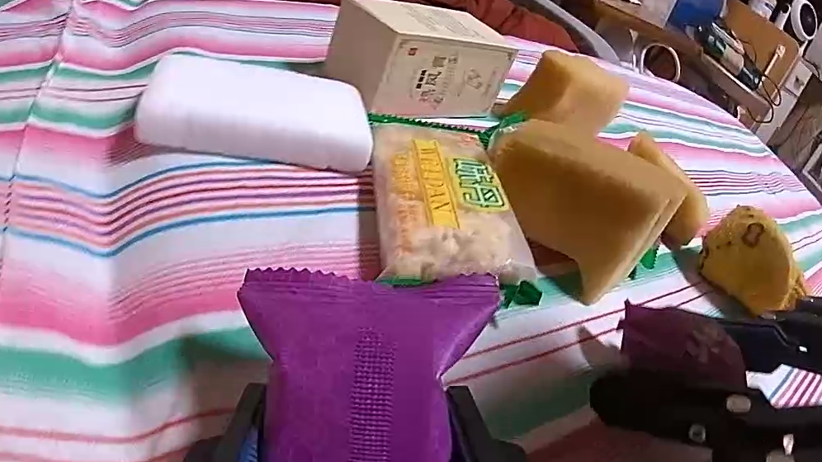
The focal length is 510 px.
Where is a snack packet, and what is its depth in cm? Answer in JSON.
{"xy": [447, 220], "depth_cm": 16.9}
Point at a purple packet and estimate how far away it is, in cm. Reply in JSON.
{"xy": [356, 426], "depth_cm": 9.6}
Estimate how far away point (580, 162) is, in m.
0.18
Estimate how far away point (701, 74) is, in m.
1.40
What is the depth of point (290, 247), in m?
0.17
